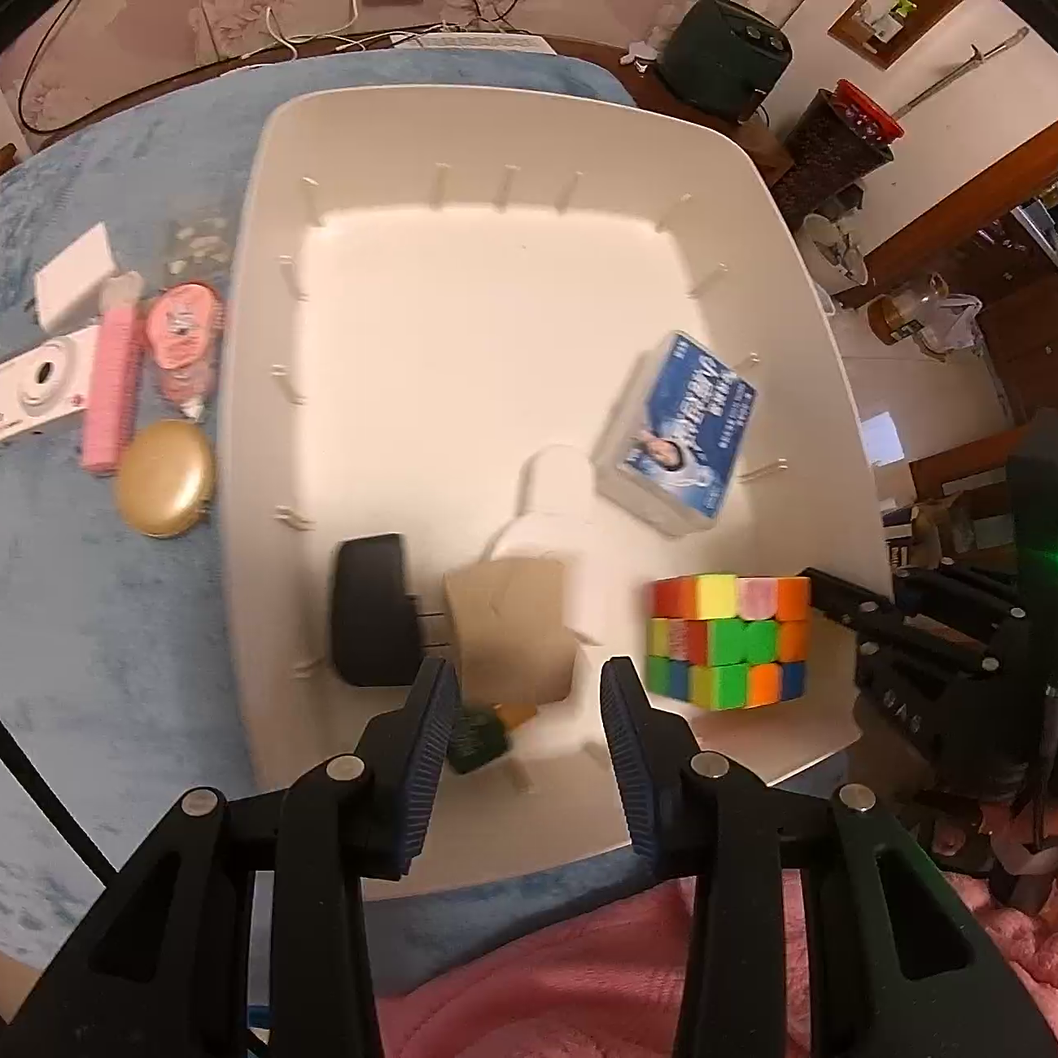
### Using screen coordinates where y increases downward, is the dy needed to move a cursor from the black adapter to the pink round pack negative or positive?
negative

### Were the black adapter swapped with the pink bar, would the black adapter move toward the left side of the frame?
yes

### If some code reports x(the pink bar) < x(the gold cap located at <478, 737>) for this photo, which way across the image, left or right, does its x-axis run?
right

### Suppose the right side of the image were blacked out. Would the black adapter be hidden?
no

